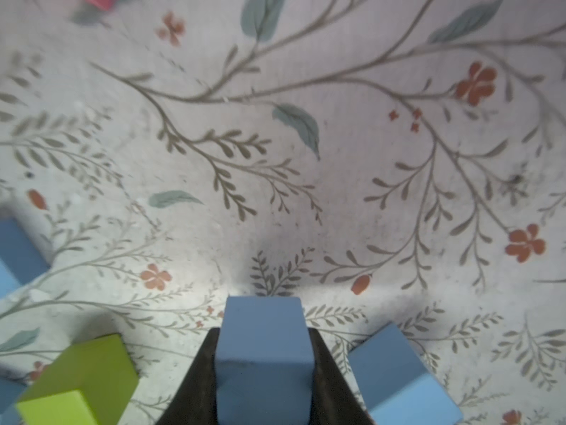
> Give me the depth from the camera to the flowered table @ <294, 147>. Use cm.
Roughly 10.5 cm
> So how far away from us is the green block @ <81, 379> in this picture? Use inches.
Roughly 3.8 in
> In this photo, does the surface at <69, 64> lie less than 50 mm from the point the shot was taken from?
No
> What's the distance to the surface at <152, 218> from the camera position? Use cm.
Roughly 10.7 cm
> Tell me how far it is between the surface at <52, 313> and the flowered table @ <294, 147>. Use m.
Roughly 0.147 m
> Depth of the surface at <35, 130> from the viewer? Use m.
Roughly 0.093 m
